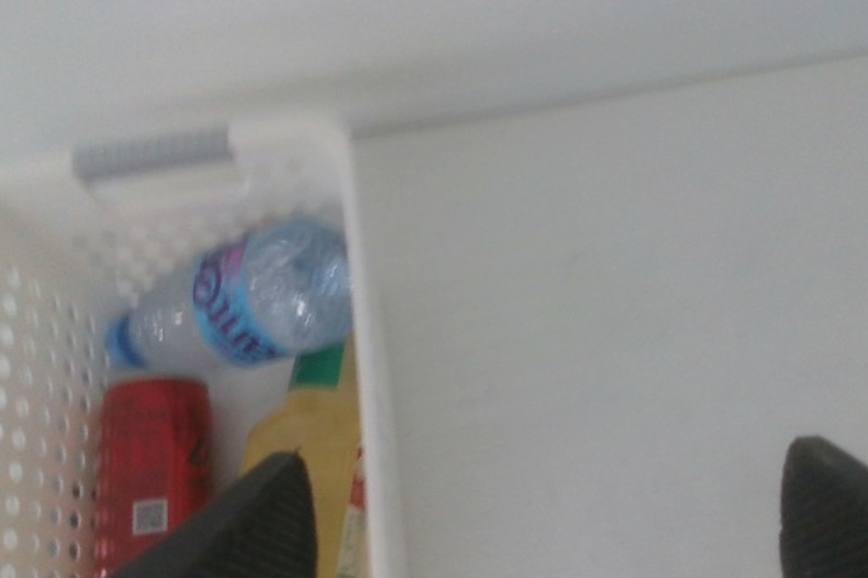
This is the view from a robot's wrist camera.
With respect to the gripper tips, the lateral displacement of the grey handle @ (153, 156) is 6.9 inches to the left.
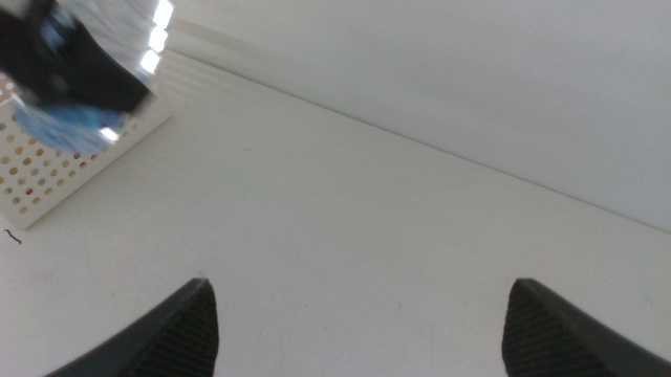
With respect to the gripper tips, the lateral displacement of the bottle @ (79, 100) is 6.1 inches to the left.
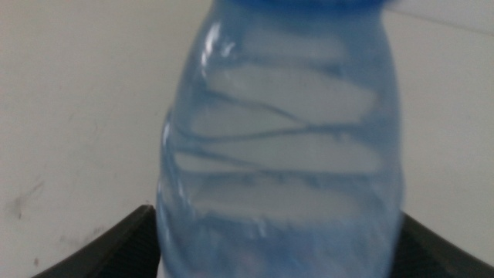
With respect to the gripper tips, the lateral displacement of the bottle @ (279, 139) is 0.6 inches to the right.
